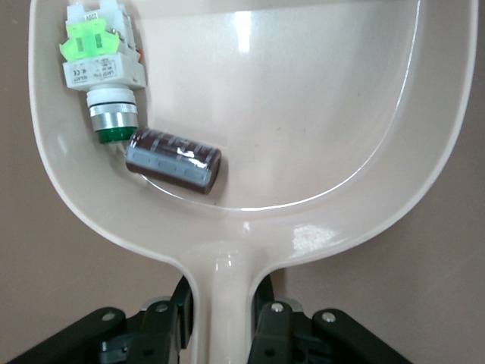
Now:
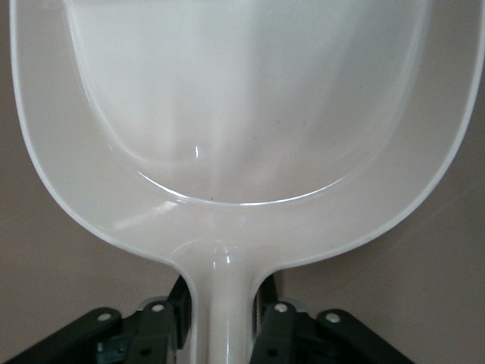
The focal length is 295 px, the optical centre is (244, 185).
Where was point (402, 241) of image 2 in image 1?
[439, 284]
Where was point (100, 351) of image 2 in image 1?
on the gripper
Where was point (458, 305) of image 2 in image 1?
out of view
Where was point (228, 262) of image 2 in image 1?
moved
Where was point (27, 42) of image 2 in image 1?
[83, 139]
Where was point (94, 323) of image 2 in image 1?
on the gripper
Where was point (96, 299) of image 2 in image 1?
hidden
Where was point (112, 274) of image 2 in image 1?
hidden
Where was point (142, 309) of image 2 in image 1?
on the gripper
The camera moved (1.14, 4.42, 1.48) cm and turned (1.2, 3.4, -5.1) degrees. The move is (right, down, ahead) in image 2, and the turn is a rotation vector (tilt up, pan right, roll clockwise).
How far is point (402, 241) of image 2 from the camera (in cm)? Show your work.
In image 1: (439, 284)
Lens distortion: small
Without the rotation = (439, 284) rotated by (-1.2, -3.4, 5.1) degrees = (407, 303)
Shift in y = 303 − 241 = 62 px
Pixels from centre = 303 − 185 = 118 px
Depth = (focal length × move down − pixels from centre × move ahead) ÷ shift = (295 × 4.42 − 118 × 1.48) ÷ 62 = (1303.9 − 174.64) ÷ 62 = 1129.26 ÷ 62 = 18.2 cm
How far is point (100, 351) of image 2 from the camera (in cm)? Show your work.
In image 1: it moves with the camera, so can't triangulate
Depth ≈ 10.4 cm
